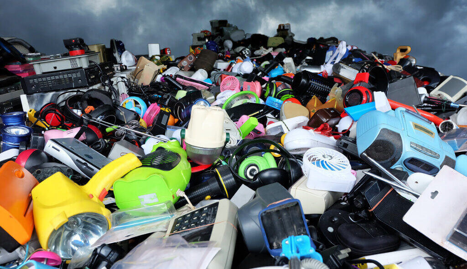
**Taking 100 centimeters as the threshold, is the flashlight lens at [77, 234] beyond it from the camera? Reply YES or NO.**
NO

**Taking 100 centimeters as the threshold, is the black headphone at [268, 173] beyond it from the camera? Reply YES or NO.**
NO

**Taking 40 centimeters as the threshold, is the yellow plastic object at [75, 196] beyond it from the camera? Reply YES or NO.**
YES

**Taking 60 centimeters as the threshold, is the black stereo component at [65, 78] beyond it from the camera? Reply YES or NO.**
YES

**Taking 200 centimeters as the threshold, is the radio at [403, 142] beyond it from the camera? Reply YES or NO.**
NO

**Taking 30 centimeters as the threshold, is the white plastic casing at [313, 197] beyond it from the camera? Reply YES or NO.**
YES

